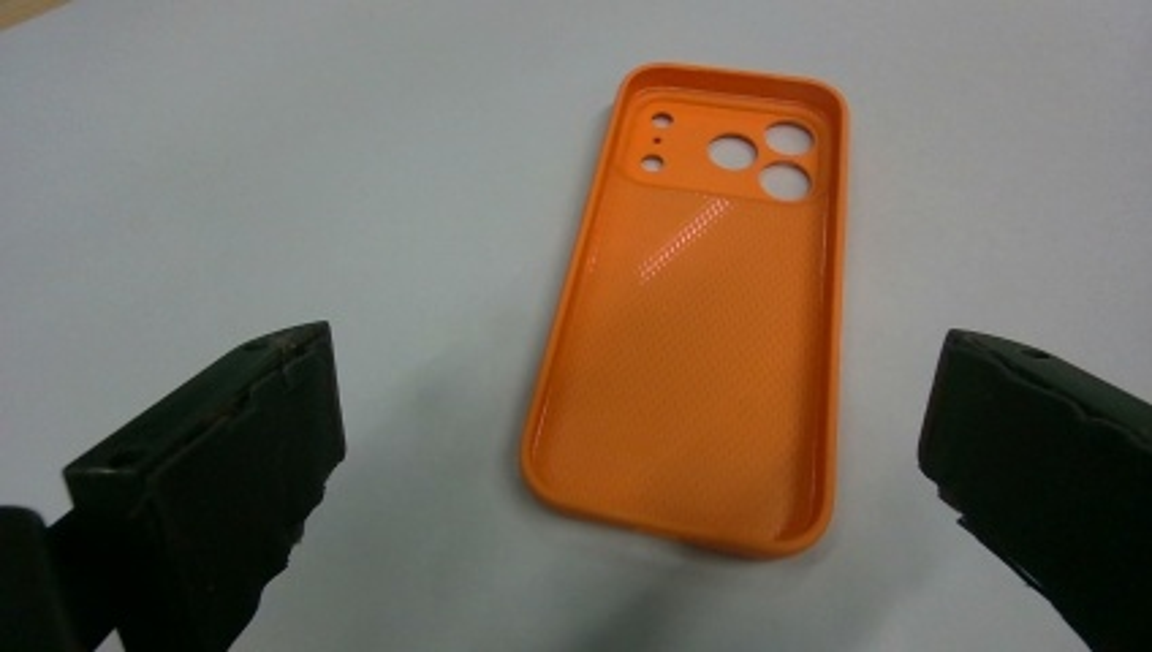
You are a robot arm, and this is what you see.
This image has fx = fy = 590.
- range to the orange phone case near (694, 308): 171 mm
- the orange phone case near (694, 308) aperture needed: 77 mm
